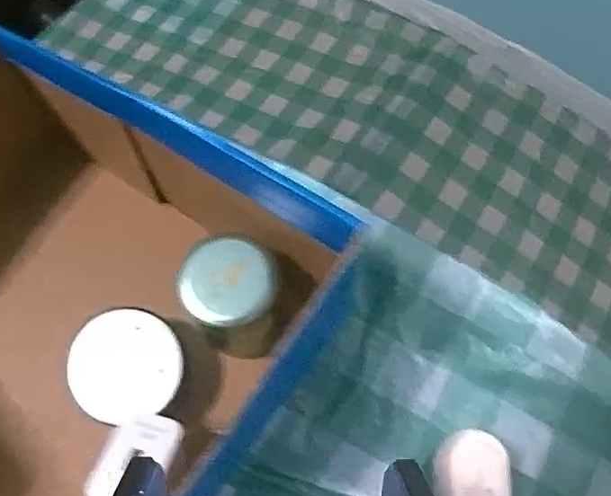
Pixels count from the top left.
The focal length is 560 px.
> Let me know the depth of the surface at (529, 56). I need it in centimetres. Leave out the unit.
73.3
> How much distance separates the camera from the surface at (41, 353), in centimetres? Leave out the unit.
28.5
> From the camera, how far is the surface at (271, 83), in centimetres? Leave out the unit.
79.0
> The surface at (530, 235) vs the surface at (332, 27), which is nearer the lens?
surface at (530, 235)
